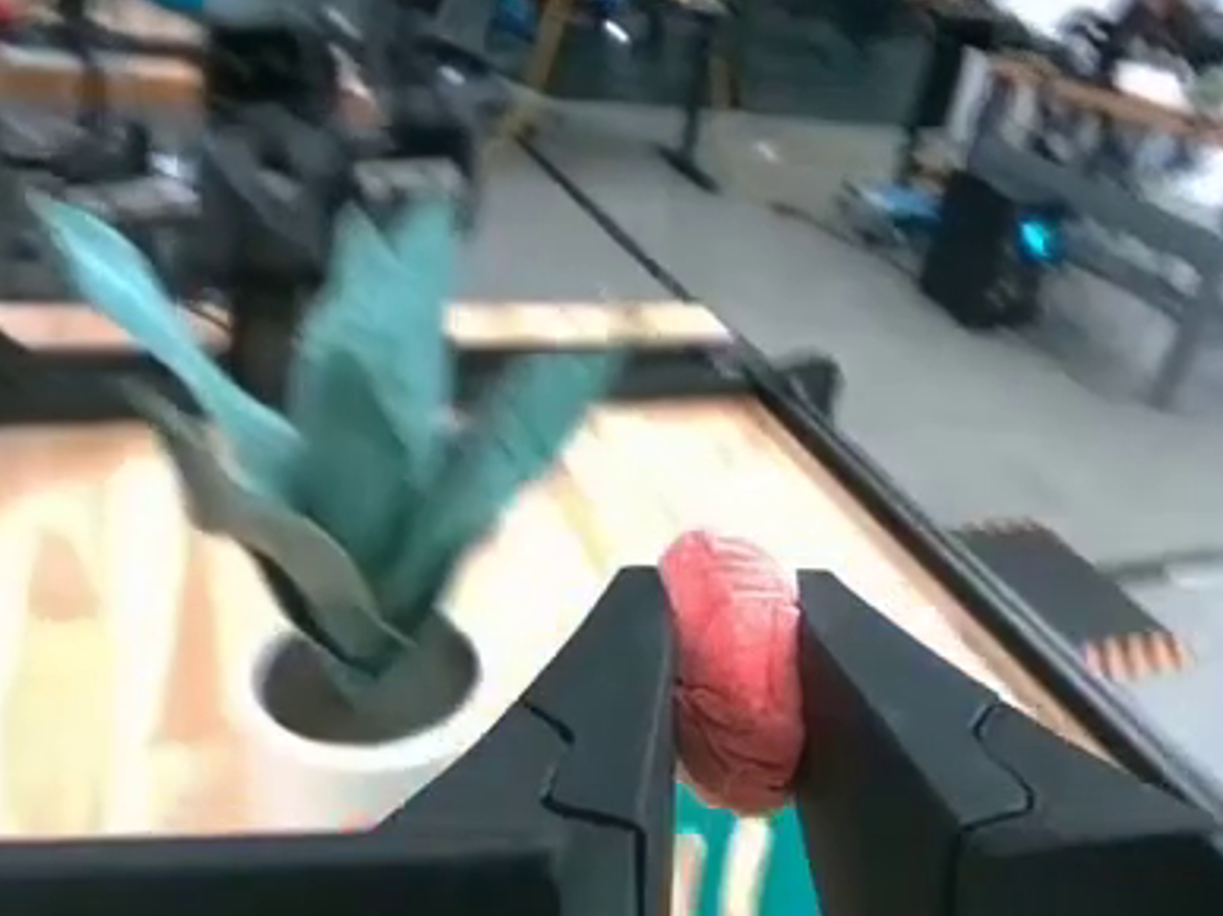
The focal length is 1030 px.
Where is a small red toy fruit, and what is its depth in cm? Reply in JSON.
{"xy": [731, 702], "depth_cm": 9.1}
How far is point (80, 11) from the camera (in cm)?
149.7
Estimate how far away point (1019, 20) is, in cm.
350.7
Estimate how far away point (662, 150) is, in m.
4.58
